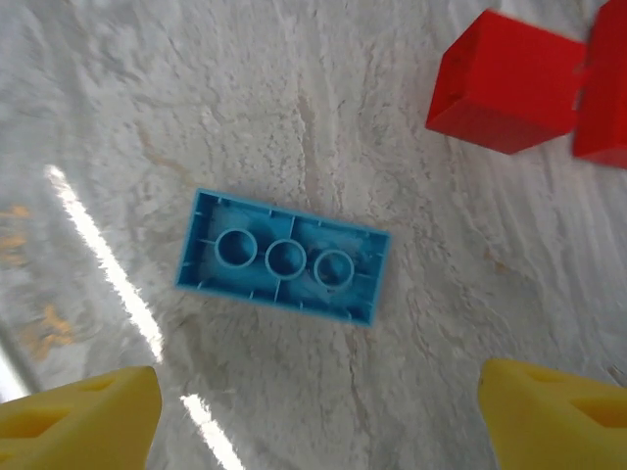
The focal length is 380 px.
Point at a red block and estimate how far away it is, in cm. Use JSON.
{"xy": [507, 83], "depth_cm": 12.3}
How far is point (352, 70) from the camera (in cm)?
14.8
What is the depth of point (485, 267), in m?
0.15
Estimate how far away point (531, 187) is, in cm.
15.7
